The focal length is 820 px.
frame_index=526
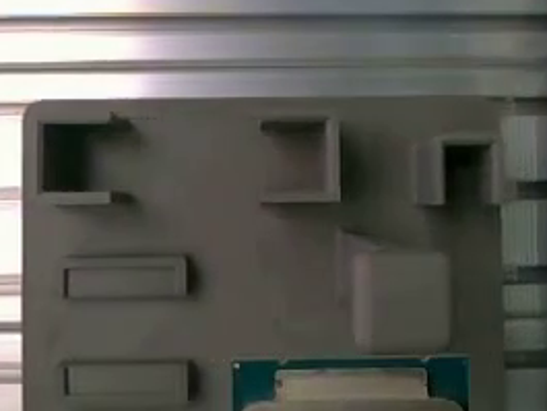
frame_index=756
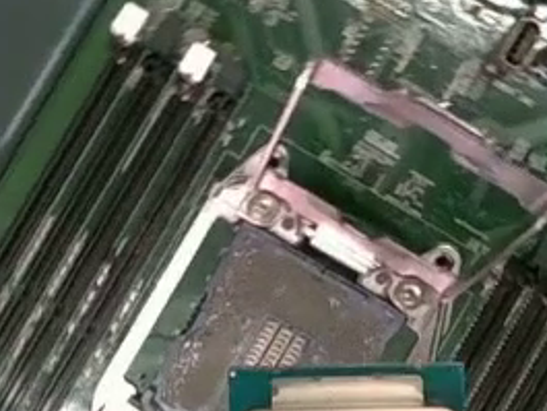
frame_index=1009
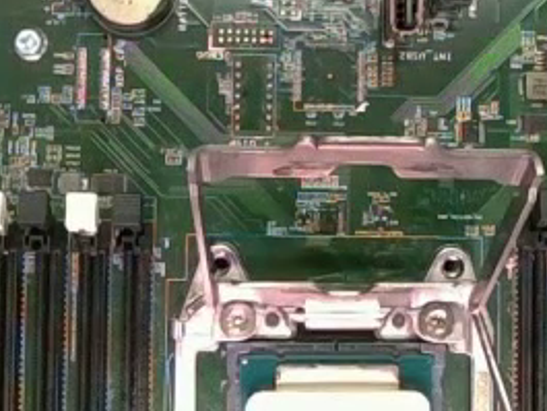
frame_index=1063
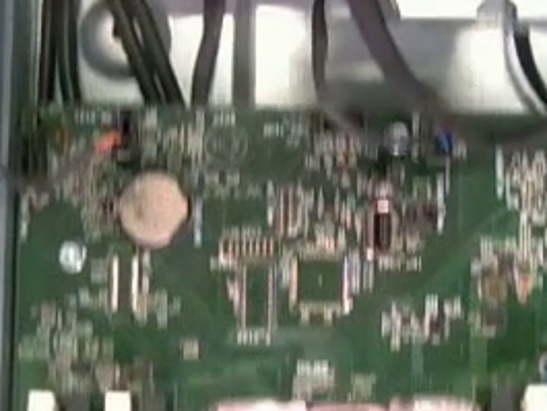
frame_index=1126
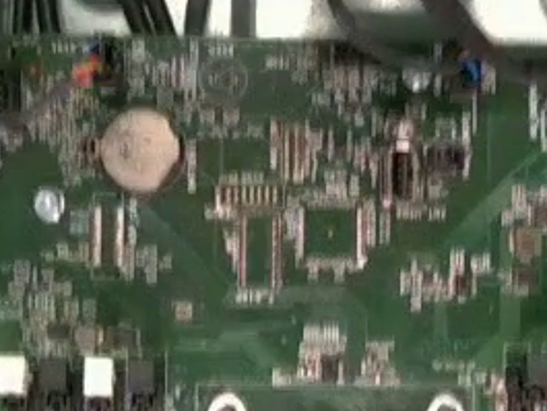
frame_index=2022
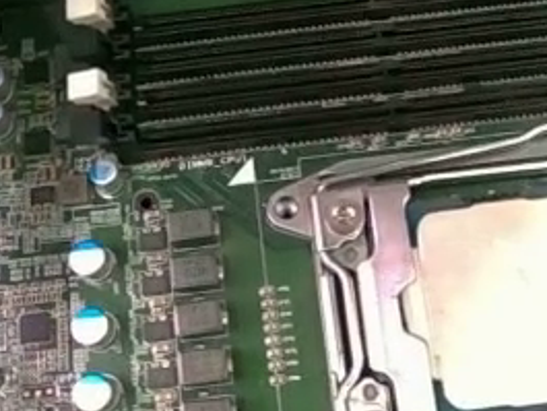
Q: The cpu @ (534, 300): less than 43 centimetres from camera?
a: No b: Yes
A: b
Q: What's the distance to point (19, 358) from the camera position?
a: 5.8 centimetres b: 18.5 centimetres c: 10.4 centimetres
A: b
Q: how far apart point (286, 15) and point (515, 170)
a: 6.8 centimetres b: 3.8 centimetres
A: a
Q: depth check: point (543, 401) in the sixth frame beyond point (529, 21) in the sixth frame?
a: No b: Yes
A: a
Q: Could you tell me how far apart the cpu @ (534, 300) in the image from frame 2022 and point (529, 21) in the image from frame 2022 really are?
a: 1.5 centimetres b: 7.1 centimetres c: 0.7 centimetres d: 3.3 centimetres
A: b
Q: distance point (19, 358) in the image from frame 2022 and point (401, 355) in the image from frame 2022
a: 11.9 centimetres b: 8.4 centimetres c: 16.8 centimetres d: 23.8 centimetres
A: b
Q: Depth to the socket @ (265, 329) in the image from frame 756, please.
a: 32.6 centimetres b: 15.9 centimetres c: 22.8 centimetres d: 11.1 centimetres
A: c
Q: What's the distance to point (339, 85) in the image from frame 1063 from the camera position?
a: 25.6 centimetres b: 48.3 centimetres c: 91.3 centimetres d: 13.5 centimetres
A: a
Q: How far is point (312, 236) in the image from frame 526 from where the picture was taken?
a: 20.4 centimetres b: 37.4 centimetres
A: b
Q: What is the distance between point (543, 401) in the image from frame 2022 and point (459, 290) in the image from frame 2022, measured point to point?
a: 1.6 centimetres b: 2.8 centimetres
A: b
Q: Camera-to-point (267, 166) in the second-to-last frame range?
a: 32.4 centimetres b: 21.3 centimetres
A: b
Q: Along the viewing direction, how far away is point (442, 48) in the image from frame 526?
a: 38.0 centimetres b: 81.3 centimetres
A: a
